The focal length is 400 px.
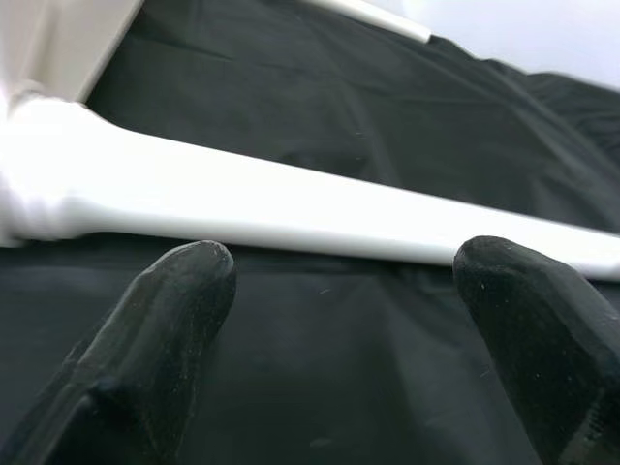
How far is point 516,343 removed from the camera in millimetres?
75

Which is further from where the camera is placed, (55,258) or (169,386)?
(55,258)

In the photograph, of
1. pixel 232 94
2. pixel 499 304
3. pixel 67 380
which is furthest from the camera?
pixel 232 94

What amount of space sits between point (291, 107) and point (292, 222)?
15.2 centimetres

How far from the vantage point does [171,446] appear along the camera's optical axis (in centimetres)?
6.9

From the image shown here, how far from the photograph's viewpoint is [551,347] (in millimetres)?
65

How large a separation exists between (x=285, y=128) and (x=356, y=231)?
114mm

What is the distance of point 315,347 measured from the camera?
0.487ft

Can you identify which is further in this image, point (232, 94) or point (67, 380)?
point (232, 94)

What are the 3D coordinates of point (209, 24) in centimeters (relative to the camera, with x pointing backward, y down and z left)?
(-38.4, -20.1, 9.9)

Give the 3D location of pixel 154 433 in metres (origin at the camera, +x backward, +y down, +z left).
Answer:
(-0.062, 0.032, 0.025)

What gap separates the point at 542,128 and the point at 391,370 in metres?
0.435

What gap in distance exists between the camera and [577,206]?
0.331 m

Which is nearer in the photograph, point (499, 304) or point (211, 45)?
point (499, 304)

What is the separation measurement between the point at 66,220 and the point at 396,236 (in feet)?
0.437

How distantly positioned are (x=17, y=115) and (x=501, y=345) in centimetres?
13.9

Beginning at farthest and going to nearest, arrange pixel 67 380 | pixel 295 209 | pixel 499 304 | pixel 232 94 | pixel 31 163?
pixel 232 94 > pixel 295 209 > pixel 31 163 > pixel 499 304 > pixel 67 380

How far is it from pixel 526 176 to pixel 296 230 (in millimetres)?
262

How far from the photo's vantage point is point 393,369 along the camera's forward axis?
0.503 feet

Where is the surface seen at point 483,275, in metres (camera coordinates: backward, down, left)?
(-0.087, 0.010, -0.038)

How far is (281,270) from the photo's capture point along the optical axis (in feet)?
0.553

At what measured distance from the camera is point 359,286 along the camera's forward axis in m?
0.180

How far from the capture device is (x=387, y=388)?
146 millimetres
